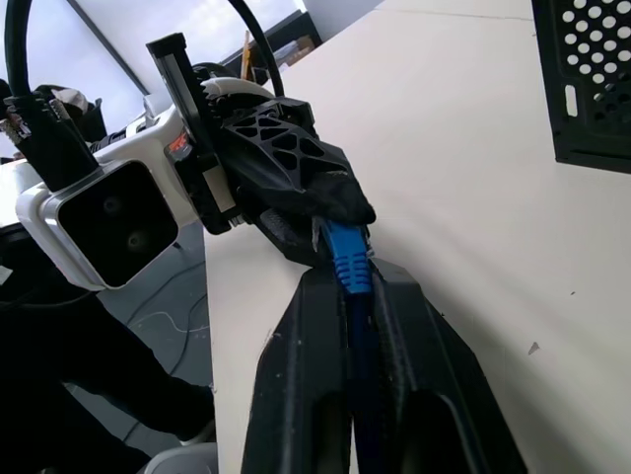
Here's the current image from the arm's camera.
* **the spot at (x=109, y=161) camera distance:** 15.5 centimeters
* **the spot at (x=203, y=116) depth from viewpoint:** 14.2 centimeters
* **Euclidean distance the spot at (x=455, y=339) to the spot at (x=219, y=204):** 12.0 centimeters
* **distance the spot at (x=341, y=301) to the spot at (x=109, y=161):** 12.7 centimeters
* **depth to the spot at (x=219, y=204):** 16.5 centimeters
